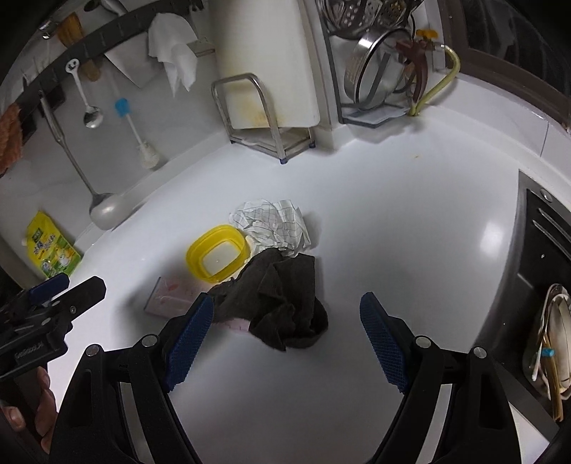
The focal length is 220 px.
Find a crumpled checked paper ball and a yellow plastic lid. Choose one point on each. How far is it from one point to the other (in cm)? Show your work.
Crumpled checked paper ball: pixel (273, 225), depth ≈ 20.7 cm
Yellow plastic lid: pixel (218, 253), depth ≈ 26.3 cm
Offset in the image plane ≈ 7.8 cm
Depth offset = 26.3 - 20.7 = 5.6 cm
Distance = √(offset in the image plane² + depth offset²) = √(7.8² + 5.6²) = 9.6 cm
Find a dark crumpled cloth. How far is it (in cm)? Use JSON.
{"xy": [282, 303], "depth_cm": 16.0}
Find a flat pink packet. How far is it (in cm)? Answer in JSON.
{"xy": [168, 296], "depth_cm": 23.6}
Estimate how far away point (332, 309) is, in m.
0.189
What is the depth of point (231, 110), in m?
0.404
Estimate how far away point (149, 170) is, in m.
0.412
